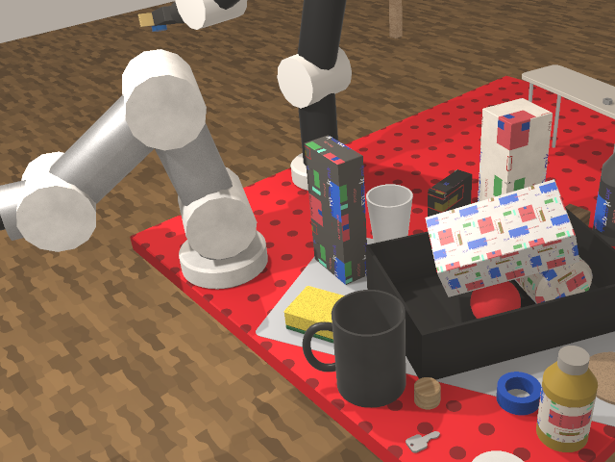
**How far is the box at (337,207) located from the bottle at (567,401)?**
15.5 in

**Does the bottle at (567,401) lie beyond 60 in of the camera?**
no

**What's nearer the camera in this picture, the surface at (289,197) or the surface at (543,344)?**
the surface at (543,344)

